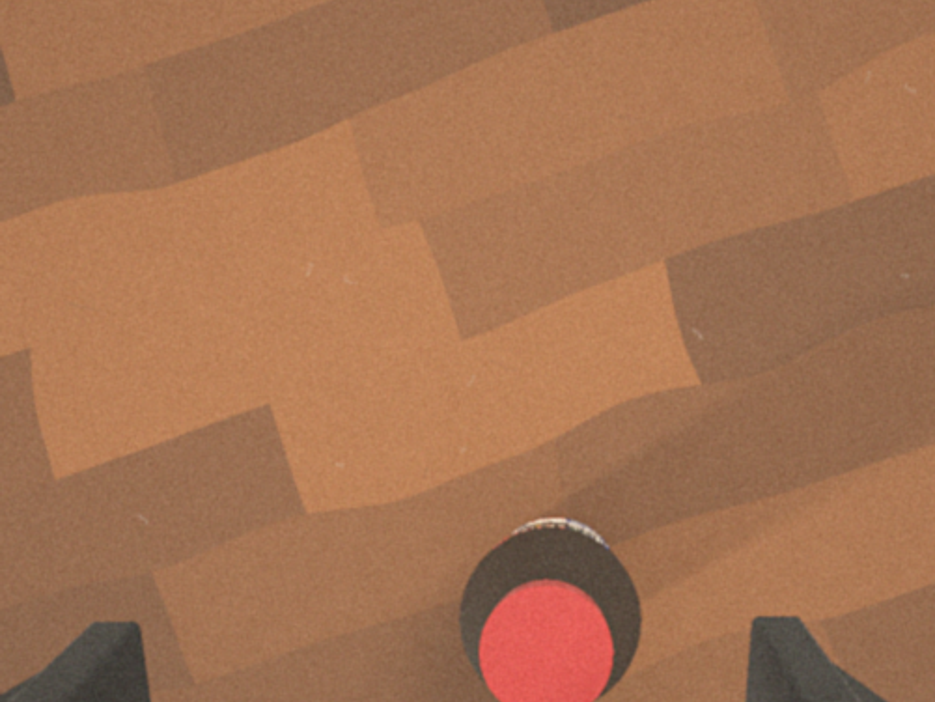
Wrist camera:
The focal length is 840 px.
Operator: how far in front of the tool tip is the point at 441,376, along the approach
Report lengths in cm. Roughly is fine. Leave out the unit.
Robot: 24
Operator: whats the distance gripper tips -> the bottle @ 551,622
Report lengths in cm. Roughly is fine. Leave out the unit.
Robot: 7
Operator: Are the gripper fingertips closer than 70 cm to the point at 25,505?
Robot: yes
Operator: Robot, is the point at 907,674 under 55 cm from your finger tips?
Robot: yes
Operator: Which way must you shift to be aligned with the point at 441,376: left or right?
Robot: left
